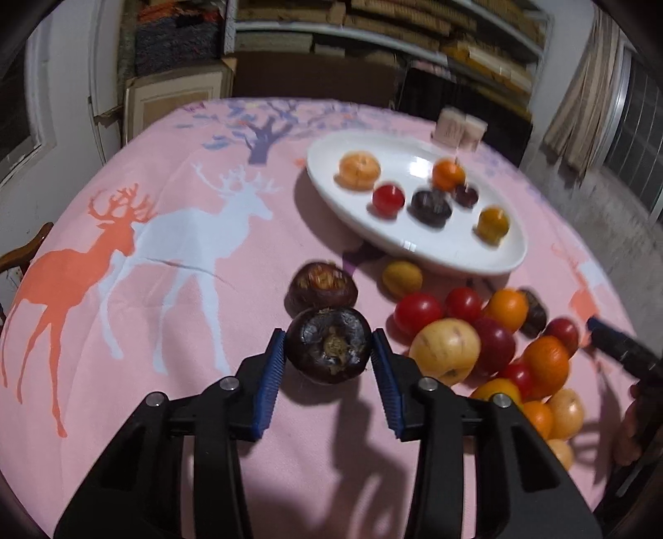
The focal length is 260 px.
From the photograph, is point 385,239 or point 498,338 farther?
point 385,239

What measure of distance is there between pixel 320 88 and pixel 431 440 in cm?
141.3

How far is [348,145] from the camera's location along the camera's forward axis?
29.3cm

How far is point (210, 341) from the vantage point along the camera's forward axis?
0.401 ft

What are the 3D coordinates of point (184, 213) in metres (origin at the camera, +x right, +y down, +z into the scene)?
(-0.121, -0.051, 0.187)

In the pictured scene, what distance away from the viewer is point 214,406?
63 millimetres

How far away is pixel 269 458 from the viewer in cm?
9.3

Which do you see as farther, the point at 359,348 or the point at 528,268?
the point at 528,268

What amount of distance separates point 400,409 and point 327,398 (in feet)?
0.215

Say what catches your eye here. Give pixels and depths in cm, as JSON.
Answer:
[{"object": "white plate", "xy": [414, 249], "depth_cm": 16.1}, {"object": "dark round fruit", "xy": [328, 349], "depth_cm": 10.6}, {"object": "counter", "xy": [124, 373], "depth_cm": 10.4}]

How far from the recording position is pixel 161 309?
0.132 m

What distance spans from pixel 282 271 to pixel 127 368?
0.125m

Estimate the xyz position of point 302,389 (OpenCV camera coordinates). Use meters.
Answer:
(-0.013, 0.062, 0.126)

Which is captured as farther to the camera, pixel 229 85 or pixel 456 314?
pixel 229 85

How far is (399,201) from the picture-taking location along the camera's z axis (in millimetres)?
216

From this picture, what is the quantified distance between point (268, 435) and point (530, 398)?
0.544 ft

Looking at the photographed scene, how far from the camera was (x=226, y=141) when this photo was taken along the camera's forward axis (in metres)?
0.314

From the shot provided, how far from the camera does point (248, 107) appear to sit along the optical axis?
448 mm
